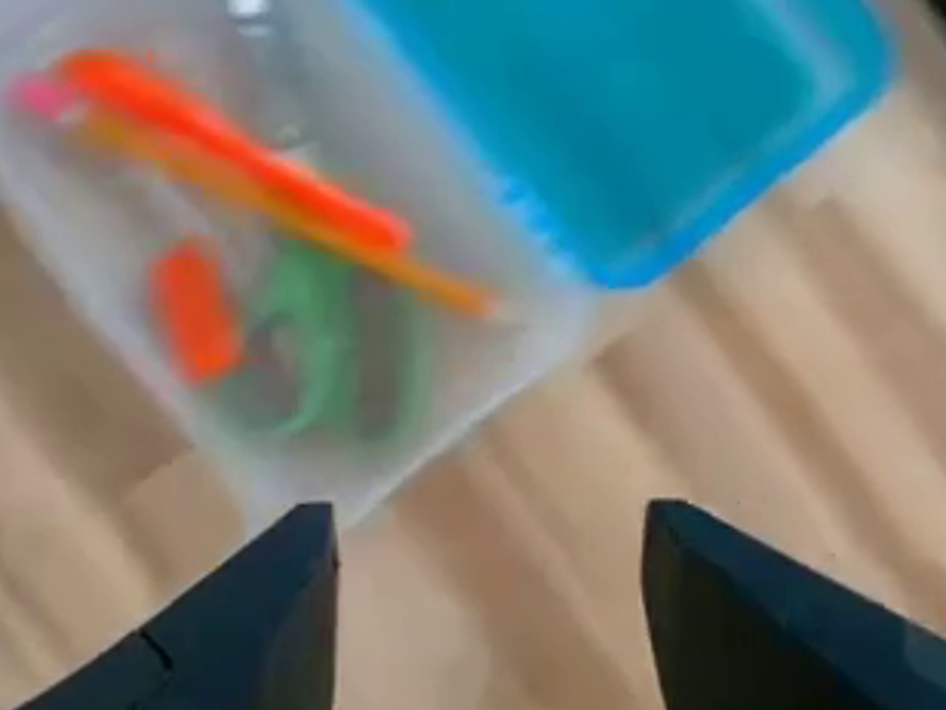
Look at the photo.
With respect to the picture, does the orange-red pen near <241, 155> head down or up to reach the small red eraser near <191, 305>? down
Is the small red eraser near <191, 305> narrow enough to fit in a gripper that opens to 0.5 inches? nope
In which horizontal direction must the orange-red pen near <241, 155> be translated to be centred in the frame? right
